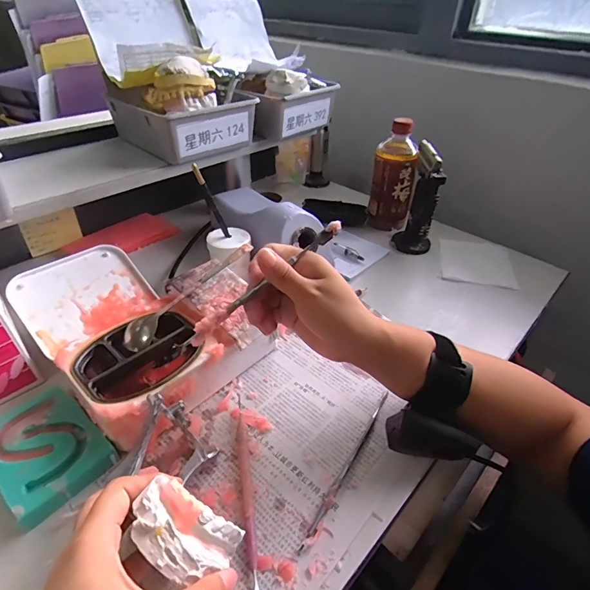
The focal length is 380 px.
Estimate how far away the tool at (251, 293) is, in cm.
31.0
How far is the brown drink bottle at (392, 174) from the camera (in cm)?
59.9
